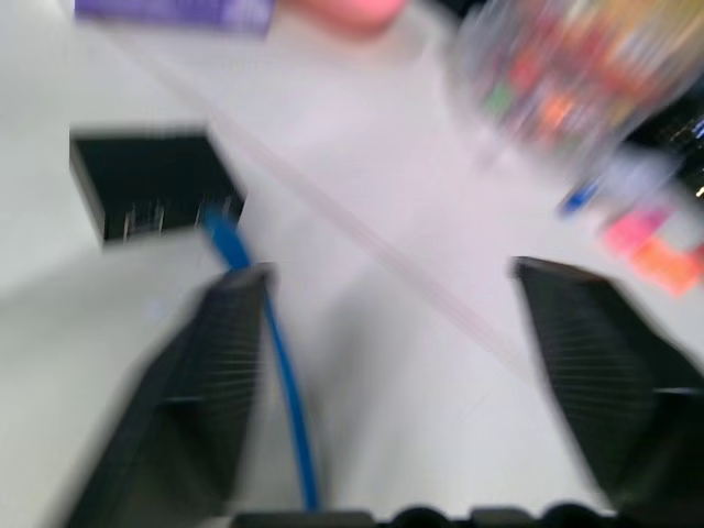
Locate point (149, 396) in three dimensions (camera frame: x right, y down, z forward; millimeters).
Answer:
(-29, 19, 63)

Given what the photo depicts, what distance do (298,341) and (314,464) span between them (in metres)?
0.05

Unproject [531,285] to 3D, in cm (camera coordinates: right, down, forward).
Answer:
(4.1, 0.5, 9.5)

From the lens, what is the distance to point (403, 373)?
186mm

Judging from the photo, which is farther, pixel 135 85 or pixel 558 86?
pixel 558 86

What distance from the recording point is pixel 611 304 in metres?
0.07

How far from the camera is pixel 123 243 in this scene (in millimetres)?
166

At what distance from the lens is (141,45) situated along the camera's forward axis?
24.8cm

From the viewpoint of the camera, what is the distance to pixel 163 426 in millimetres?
61

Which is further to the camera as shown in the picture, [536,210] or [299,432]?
[536,210]

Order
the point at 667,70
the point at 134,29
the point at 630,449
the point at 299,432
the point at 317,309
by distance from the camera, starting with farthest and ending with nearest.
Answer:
the point at 667,70, the point at 134,29, the point at 317,309, the point at 299,432, the point at 630,449

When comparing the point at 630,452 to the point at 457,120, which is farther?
the point at 457,120

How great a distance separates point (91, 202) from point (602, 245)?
353 mm

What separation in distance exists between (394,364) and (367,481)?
0.168 feet

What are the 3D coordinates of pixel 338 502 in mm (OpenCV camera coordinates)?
(-3, 77, 140)

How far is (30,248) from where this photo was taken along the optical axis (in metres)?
0.15

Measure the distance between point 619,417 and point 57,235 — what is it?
17.5 centimetres

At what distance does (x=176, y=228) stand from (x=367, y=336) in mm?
92

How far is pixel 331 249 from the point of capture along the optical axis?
21.5 centimetres

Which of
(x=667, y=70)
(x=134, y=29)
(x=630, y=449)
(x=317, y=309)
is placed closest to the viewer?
(x=630, y=449)

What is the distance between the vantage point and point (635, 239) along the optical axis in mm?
365

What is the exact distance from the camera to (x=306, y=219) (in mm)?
219

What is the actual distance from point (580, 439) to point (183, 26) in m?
0.28
